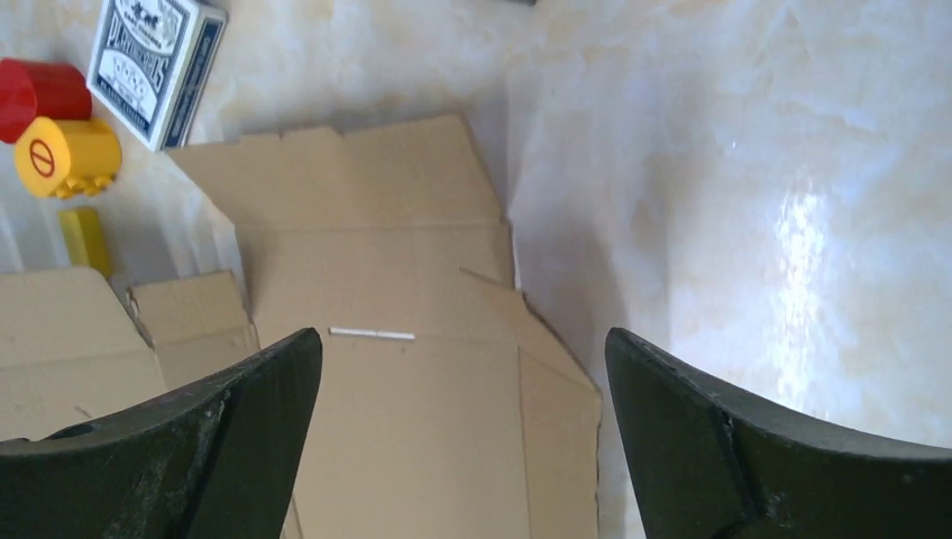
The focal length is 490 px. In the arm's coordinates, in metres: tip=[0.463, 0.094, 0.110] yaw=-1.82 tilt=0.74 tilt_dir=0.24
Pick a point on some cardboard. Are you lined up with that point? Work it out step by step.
Cardboard: at (450, 449)
Spot straight below the gripper: (542, 275)
Error right in the picture ≈ -0.051 m
Error up in the picture ≈ -0.111 m
Picture right, in the arm's axes = (cos(yaw), sin(yaw)) = (cos(-1.82), sin(-1.82)) = (-0.247, -0.969)
Picture up, in the arm's axes = (-sin(yaw), cos(yaw)) = (0.969, -0.247)
Move = error right * picture right + error up * picture up = -0.051 * (-0.247, -0.969) + (-0.111) * (0.969, -0.247) = (-0.095, 0.077) m
Target = tip + move = (0.463, 0.094) + (-0.095, 0.077) = (0.368, 0.171) m
Distance to move = sqrt((-0.095)^2 + 0.077^2) = 0.122 m
Lined up (within 0.02 m)? 0.122 >= 0.02, so no
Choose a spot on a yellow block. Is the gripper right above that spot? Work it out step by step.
Yellow block: at (81, 225)
Spot straight below the gripper: (542, 275)
Error right in the picture ≈ -0.332 m
Error up in the picture ≈ 0.005 m
Picture right, in the arm's axes = (cos(yaw), sin(yaw)) = (cos(-1.82), sin(-1.82)) = (-0.247, -0.969)
Picture up, in the arm's axes = (-sin(yaw), cos(yaw)) = (0.969, -0.247)
Move = error right * picture right + error up * picture up = -0.332 * (-0.247, -0.969) + 0.005 * (0.969, -0.247) = (0.087, 0.320) m
Target = tip + move = (0.463, 0.094) + (0.087, 0.320) = (0.550, 0.414) m
Distance to move = sqrt(0.087^2 + 0.320^2) = 0.332 m
Lined up (within 0.02 m)? 0.332 >= 0.02, so no
